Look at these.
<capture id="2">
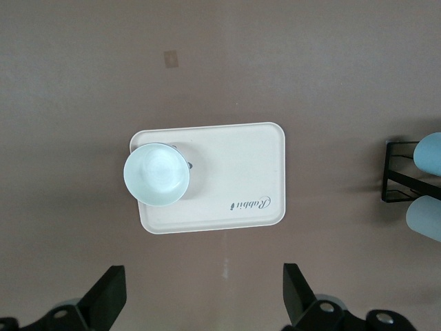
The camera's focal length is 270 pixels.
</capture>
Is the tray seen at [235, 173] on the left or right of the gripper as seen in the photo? The lateral correction needed for the tray seen at [235, 173] is to the right.
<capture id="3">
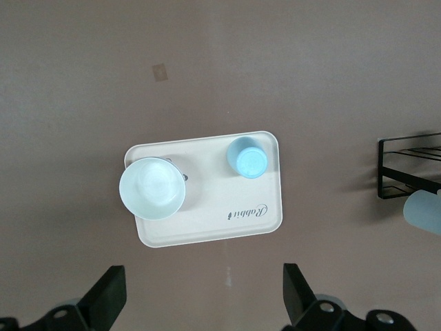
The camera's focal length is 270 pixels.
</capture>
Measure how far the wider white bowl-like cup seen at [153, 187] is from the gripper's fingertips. The distance separating the wider white bowl-like cup seen at [153, 187] from the fingertips is 15.1 in.
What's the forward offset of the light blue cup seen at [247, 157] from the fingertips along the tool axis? Moving straight along its axis, the tool tip reaches the level of the light blue cup seen at [247, 157] after 11.9 in.
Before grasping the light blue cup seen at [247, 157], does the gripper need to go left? No
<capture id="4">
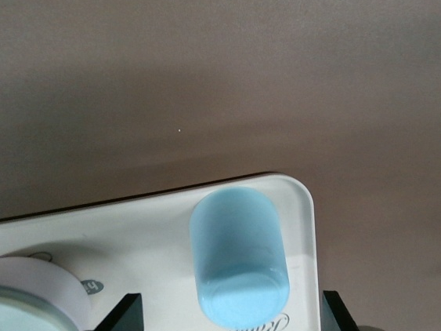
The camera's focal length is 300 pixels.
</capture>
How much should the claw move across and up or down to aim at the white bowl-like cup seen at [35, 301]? The planar move that aligns the end effector with the white bowl-like cup seen at [35, 301] is 5.4 in to the left and 0.8 in down.
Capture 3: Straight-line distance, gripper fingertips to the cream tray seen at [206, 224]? Straight-line range from the fingertips to the cream tray seen at [206, 224]: 16.1 in.
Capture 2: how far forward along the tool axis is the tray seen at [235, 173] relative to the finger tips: The tray seen at [235, 173] lies ahead of the gripper tips, along the gripper axis, by 15.3 in.
